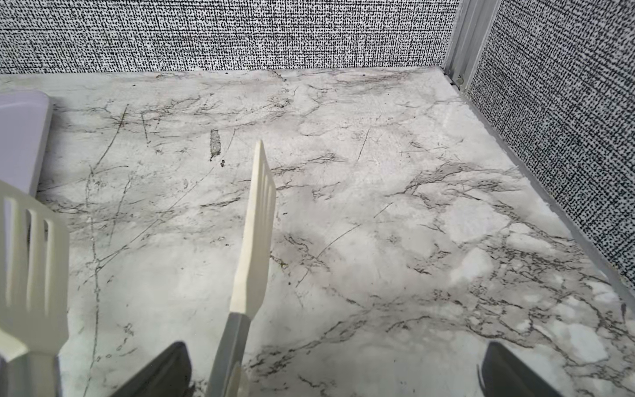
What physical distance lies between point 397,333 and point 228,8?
1.322 ft

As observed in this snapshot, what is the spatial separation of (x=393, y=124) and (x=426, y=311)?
0.642 ft

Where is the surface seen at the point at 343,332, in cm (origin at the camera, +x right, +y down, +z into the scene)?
(1.6, 7.4, 17.6)

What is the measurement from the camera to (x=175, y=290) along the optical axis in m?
0.195

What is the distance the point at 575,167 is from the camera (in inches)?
11.13

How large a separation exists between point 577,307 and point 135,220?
0.312 meters

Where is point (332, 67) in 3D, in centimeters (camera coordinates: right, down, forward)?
(2.1, -16.8, 40.1)

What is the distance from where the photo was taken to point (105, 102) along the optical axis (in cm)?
33.8

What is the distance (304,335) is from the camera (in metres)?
0.175

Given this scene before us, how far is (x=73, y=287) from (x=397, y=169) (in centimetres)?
24.8

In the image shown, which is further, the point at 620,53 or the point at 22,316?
the point at 620,53

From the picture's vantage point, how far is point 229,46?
413mm

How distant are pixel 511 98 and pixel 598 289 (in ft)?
0.836

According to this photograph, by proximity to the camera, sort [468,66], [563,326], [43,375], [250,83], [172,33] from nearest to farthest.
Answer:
[43,375] → [563,326] → [250,83] → [172,33] → [468,66]

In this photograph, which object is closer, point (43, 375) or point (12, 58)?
point (43, 375)

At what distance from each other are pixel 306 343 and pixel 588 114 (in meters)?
0.321

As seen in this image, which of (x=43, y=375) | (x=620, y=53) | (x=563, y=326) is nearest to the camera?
(x=43, y=375)

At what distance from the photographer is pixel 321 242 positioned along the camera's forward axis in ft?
0.712

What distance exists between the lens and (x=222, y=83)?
36.7 centimetres

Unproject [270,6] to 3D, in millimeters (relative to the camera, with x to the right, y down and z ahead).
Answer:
(-59, -235, 386)

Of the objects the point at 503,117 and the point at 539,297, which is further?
the point at 503,117

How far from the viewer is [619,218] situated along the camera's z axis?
0.804 feet

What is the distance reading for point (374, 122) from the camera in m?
0.317
